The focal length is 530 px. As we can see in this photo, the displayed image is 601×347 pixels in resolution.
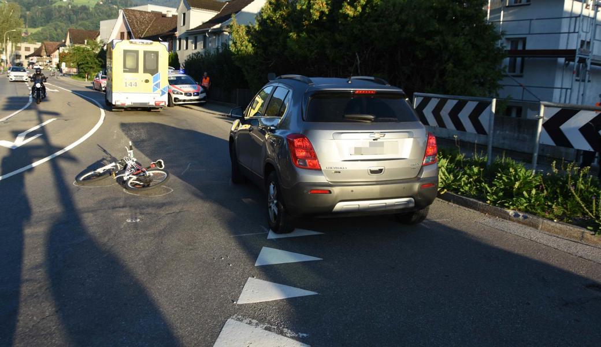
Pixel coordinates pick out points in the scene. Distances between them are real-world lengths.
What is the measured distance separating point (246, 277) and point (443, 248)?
2.26 m

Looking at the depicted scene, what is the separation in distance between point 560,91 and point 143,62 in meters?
18.3

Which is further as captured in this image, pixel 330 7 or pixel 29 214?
pixel 330 7

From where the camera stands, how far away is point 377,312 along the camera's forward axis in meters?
4.17

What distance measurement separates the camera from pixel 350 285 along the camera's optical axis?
15.5 feet

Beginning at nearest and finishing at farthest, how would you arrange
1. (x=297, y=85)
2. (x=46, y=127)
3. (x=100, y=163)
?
1. (x=297, y=85)
2. (x=100, y=163)
3. (x=46, y=127)

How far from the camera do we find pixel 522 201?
277 inches

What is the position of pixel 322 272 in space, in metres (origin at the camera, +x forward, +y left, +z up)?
(5.04, -0.21, -0.93)

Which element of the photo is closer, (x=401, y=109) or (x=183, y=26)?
(x=401, y=109)

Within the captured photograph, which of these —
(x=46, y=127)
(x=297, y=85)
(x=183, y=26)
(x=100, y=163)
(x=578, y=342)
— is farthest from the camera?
(x=183, y=26)

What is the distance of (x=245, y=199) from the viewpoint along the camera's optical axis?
26.2 ft

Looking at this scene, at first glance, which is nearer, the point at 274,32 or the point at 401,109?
the point at 401,109

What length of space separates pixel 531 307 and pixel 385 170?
2044 mm

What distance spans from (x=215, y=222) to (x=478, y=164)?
4.95 m

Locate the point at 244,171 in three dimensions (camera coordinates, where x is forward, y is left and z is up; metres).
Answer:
(7.96, 0.83, 0.03)

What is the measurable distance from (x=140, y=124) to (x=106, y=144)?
5383 mm

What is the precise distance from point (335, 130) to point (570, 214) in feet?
10.9

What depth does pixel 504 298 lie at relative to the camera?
4492 mm

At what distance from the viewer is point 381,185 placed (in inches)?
225

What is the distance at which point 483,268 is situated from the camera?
523 centimetres

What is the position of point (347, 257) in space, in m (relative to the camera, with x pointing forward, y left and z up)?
(5.50, -0.48, -0.86)

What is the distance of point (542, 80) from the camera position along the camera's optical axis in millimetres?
24484

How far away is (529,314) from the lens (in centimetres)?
420
